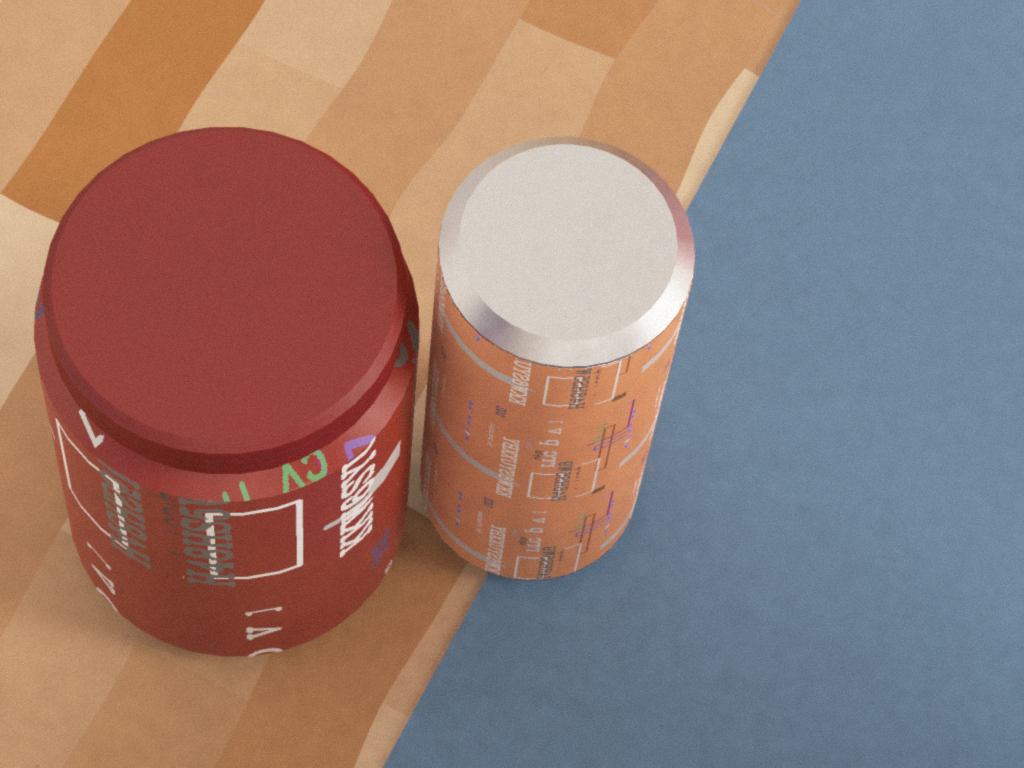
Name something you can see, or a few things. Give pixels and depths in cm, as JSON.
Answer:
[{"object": "can", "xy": [549, 353], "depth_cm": 62.8}]

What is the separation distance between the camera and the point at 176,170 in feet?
2.126

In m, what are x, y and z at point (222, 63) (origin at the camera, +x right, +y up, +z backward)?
(-0.075, 0.083, -0.802)

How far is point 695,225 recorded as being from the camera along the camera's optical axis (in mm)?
789

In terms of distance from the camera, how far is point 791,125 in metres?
0.803

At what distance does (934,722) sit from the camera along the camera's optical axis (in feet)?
2.425

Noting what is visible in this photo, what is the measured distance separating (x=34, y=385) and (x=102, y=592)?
61mm

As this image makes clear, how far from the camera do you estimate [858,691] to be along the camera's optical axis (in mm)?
741

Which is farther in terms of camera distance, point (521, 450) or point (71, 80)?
point (71, 80)

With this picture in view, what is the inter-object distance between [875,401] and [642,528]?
0.225 feet

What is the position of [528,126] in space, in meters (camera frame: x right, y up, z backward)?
(0.004, 0.067, -0.800)

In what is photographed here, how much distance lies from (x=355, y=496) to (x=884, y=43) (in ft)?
0.747

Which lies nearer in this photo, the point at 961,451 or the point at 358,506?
the point at 358,506

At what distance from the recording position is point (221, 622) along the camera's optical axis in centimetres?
70.8

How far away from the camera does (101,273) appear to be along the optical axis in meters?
0.637

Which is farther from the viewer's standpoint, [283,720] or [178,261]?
[283,720]

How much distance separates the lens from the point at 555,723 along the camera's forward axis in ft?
2.407

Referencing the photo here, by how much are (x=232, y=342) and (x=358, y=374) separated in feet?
0.088
